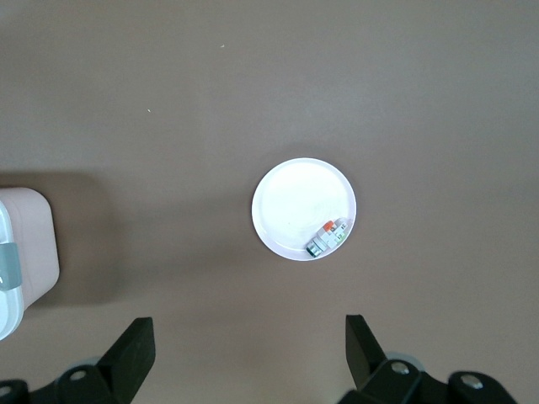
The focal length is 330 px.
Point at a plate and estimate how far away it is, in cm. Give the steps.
Position in the image: (304, 194)
Edge pixels: (252, 209), (355, 209)
Apparent size = 355 - 252 = 103 px
Physical size ≈ 18.5 cm
Distance = focal length × physical size / apparent size = 330 × 18.5 / 103 = 59.3 cm
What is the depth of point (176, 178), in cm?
58.4
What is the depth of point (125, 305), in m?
0.618
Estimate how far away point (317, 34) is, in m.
0.549
